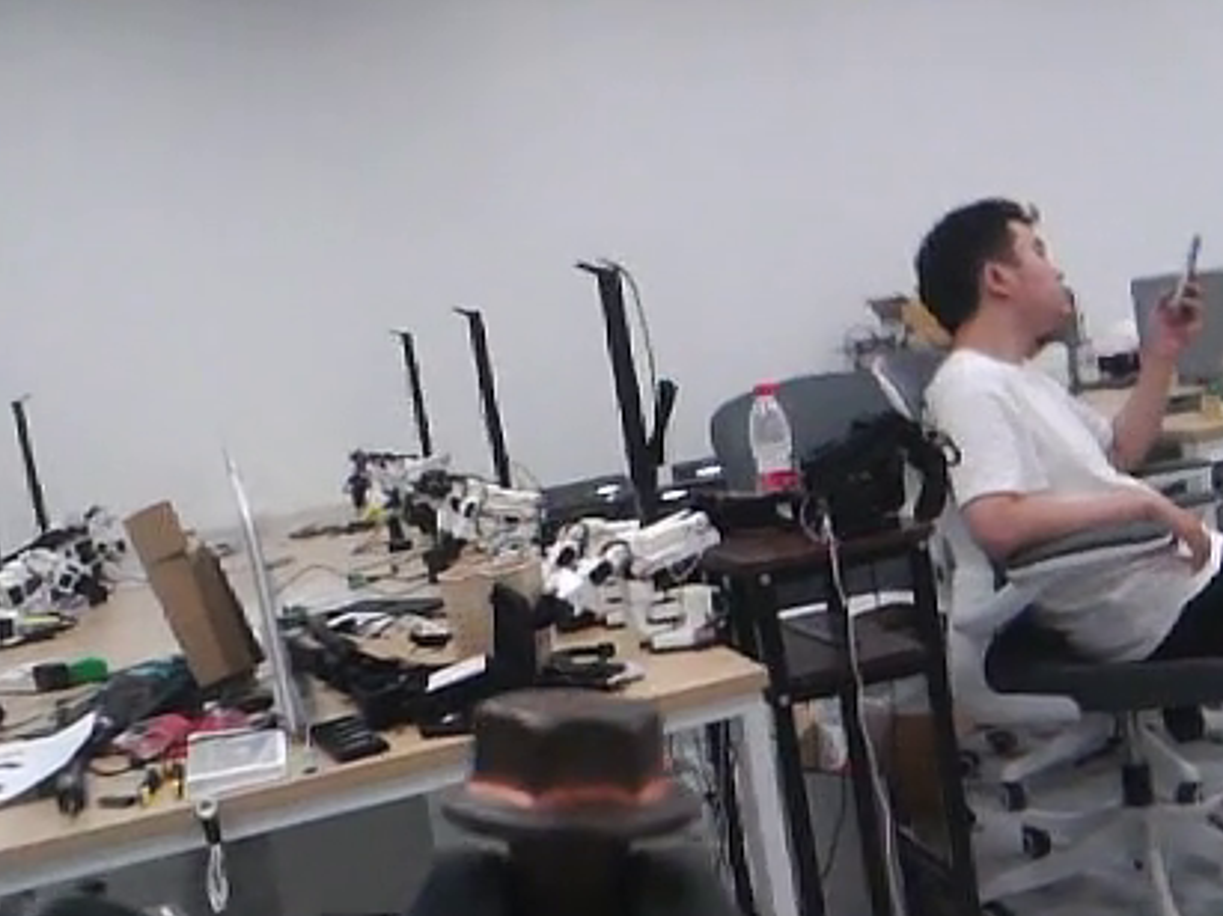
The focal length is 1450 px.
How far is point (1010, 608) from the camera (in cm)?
251.6
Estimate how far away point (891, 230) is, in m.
4.213
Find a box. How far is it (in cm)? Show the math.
Position in the image: (206, 614)
Edges: (155, 508), (234, 677)
Size in the image = sqrt((234 - 155)**2 + (677 - 508)**2) = 187 px
True size ~ 31.5 cm
Distance = focal length * true size / size in the image = 1450 * 31.5 / 187 = 244.3 cm
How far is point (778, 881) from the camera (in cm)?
203.9
